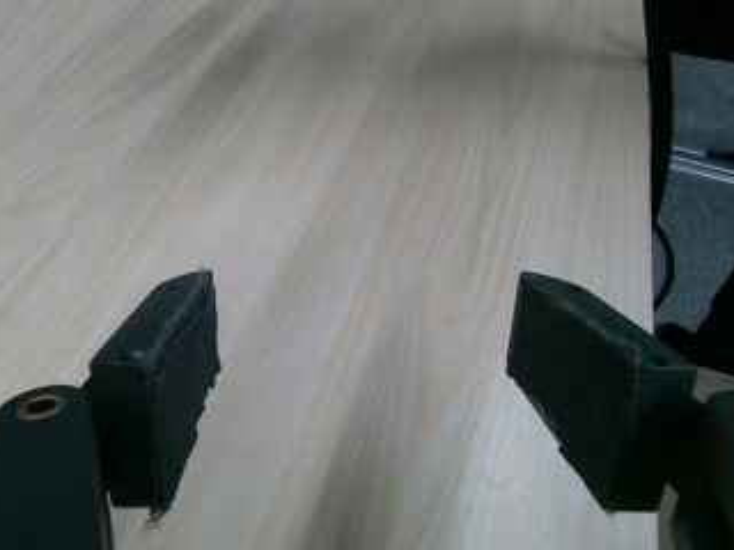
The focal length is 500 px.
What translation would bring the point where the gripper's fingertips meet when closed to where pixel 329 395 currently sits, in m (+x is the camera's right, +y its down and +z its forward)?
(-0.012, 0.032, 0.048)

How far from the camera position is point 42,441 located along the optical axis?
5.7 cm

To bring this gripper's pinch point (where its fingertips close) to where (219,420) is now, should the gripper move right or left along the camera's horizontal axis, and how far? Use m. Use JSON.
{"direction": "left", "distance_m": 0.046}

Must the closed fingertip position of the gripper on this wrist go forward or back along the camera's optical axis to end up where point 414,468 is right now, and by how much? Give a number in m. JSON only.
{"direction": "forward", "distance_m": 0.037}

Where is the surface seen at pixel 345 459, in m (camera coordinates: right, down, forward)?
(-0.007, 0.056, 0.151)

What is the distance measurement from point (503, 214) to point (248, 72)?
15.1cm

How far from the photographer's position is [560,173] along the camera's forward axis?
0.233m

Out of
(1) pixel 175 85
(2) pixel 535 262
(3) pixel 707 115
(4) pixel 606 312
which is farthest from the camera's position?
(3) pixel 707 115

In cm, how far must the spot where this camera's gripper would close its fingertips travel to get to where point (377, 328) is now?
6.5

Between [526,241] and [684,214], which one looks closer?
[526,241]

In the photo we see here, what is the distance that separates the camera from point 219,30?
279 mm

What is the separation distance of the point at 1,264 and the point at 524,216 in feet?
0.688

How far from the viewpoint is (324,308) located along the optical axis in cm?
18.1

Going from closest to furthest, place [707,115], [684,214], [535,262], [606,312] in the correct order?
[606,312] < [535,262] < [684,214] < [707,115]

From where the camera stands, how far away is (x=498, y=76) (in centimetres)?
27.3

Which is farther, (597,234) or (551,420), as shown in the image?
(597,234)

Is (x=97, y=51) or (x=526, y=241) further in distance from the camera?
(x=97, y=51)

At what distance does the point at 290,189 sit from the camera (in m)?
0.213

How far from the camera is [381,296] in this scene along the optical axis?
185 millimetres

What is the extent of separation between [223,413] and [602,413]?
0.114m

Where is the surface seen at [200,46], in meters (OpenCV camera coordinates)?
(-0.093, -0.127, 0.269)

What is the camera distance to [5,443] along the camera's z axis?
5.7cm

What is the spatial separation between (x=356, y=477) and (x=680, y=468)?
0.095m

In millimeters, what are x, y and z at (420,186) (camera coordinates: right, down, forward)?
(23, -38, 220)

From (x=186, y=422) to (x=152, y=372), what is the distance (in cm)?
1.7

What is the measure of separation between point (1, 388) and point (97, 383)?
0.396ft

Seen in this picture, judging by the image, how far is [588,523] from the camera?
0.148 meters
